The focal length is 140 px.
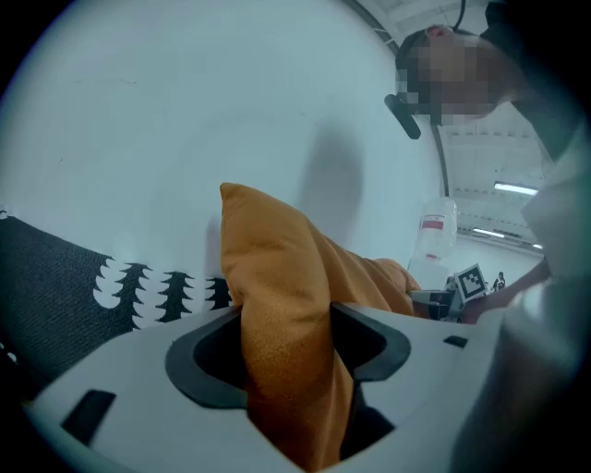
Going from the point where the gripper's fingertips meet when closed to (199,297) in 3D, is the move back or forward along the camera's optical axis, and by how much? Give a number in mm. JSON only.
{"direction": "forward", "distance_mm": 65}

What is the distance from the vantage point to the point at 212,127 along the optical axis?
6.40 inches

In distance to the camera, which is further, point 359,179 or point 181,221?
point 359,179

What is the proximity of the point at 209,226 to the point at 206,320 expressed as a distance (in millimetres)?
166

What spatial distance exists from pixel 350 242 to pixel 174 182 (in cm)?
40.0

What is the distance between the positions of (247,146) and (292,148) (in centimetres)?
8.5

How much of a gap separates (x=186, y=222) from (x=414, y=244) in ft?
3.636

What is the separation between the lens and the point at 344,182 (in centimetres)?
32.0

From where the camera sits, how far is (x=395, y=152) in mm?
461

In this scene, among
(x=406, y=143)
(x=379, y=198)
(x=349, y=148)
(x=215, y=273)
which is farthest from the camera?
(x=406, y=143)

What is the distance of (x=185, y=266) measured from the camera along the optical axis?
17.7cm

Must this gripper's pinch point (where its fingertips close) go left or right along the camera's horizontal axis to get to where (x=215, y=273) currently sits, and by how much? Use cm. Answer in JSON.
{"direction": "left", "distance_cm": 13.2}

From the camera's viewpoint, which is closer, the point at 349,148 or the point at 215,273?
the point at 215,273

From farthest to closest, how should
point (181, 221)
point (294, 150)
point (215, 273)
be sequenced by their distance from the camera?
point (294, 150) → point (215, 273) → point (181, 221)

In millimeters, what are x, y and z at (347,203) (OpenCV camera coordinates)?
(141, -90, 336)

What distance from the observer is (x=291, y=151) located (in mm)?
237

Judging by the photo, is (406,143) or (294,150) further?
(406,143)

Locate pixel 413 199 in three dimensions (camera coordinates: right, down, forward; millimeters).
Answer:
(682, -225, 625)

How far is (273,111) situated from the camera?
0.669 feet

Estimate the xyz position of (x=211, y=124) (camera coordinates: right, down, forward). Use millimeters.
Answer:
(-127, -178, 160)

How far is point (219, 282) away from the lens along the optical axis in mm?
203

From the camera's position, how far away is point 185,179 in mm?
160

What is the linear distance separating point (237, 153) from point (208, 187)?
0.232 feet

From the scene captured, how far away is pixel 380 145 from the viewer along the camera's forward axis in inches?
15.50

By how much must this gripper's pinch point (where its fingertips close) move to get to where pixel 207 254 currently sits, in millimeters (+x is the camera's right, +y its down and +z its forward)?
(-139, -29, 83)

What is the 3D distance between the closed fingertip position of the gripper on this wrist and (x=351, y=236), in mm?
301

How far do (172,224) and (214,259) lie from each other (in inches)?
3.24
